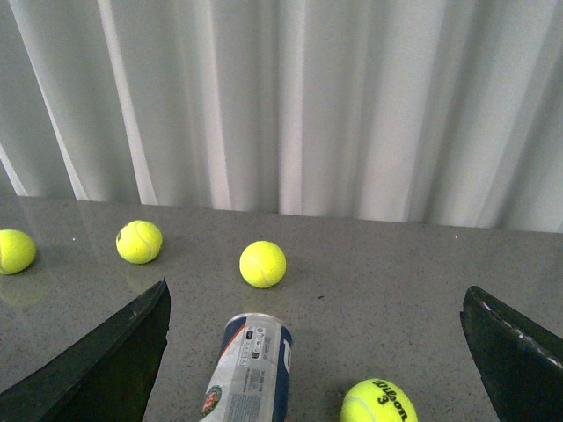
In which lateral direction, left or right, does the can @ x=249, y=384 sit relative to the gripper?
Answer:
left
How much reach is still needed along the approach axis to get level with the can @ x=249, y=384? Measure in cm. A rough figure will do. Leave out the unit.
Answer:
12
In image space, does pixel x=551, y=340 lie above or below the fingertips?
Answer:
below
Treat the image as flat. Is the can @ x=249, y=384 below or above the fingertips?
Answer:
below
